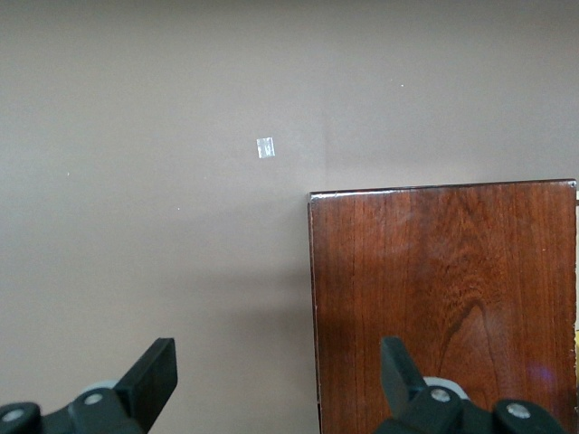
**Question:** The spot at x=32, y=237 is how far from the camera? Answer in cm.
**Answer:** ~56 cm.

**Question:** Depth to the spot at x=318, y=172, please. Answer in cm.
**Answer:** ~55 cm.

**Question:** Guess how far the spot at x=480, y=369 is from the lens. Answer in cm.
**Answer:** ~35 cm.

